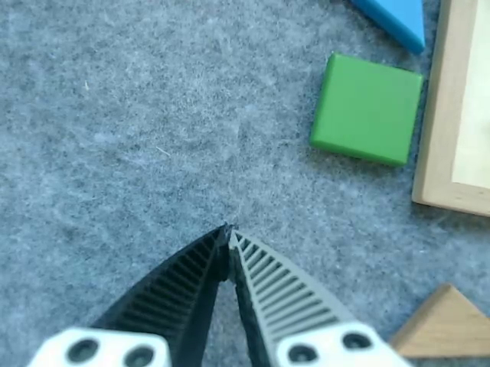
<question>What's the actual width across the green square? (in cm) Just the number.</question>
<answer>3.6</answer>
